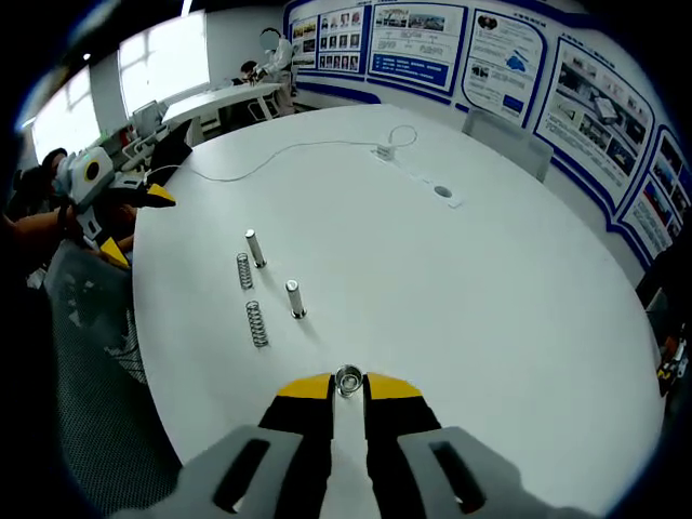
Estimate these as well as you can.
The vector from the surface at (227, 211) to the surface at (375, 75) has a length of 272.2 cm.
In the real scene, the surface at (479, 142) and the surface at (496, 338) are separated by 87.5 cm, point to point.
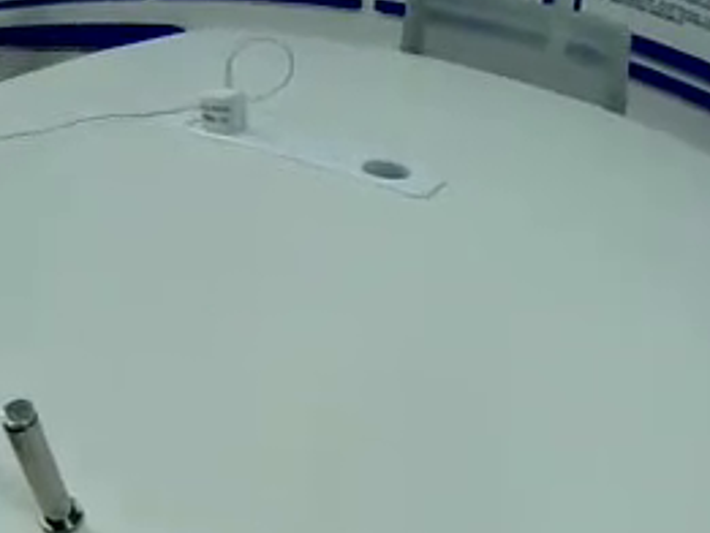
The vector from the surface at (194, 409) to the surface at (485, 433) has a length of 12.7 cm.
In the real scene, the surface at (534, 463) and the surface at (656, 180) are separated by 49.4 cm, point to point.
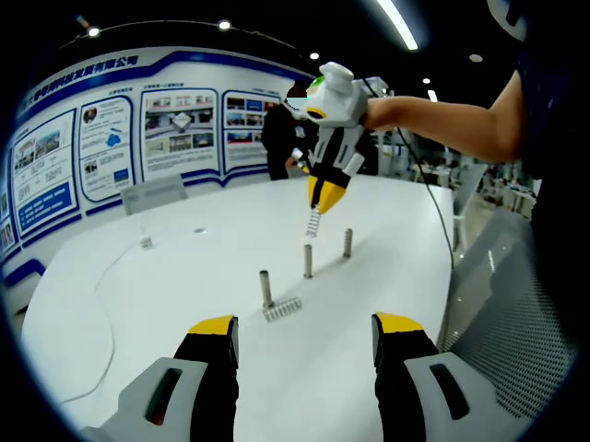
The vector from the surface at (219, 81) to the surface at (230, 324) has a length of 261.9 cm.
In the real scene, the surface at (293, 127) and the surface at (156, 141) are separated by 145.6 cm, point to point.
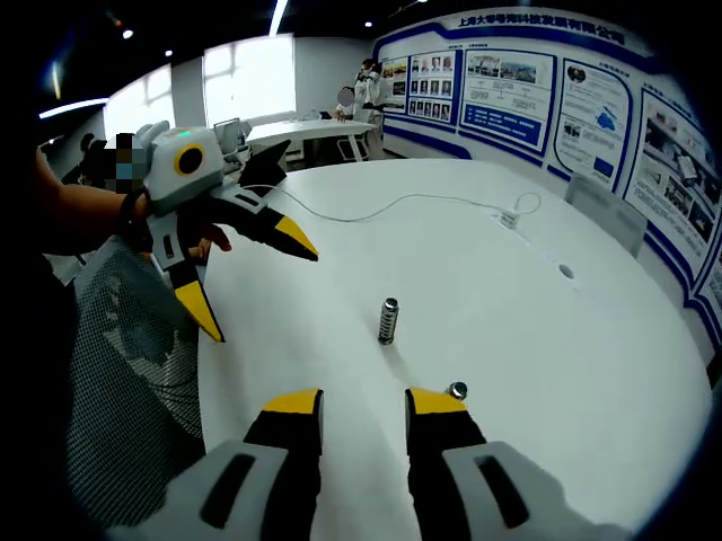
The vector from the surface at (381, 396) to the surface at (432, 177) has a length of 64.1 cm.
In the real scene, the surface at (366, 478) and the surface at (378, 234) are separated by 34.8 cm, point to point.
